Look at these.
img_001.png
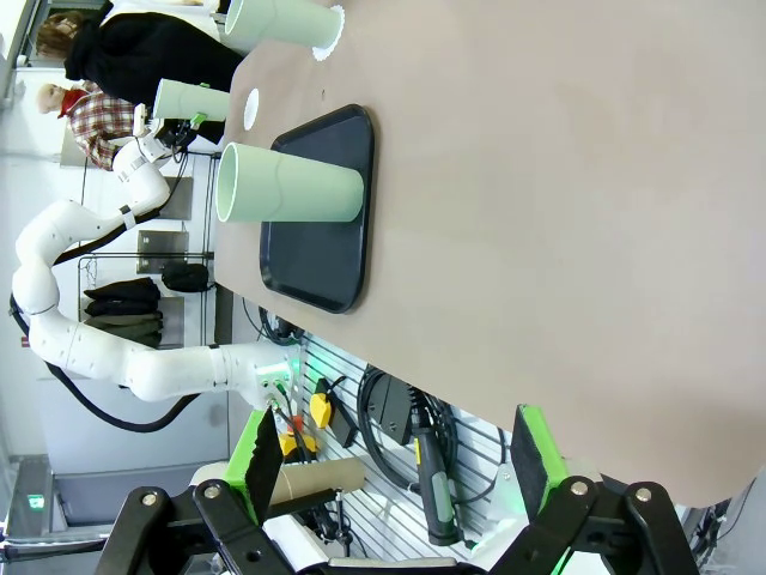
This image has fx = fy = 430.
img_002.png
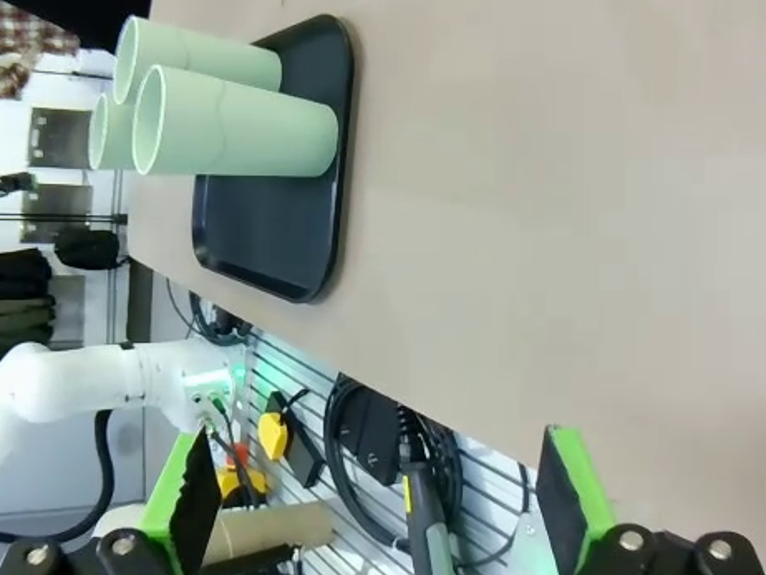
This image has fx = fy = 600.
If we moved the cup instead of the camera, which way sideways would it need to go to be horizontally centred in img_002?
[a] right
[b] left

a

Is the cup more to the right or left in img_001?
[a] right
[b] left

b

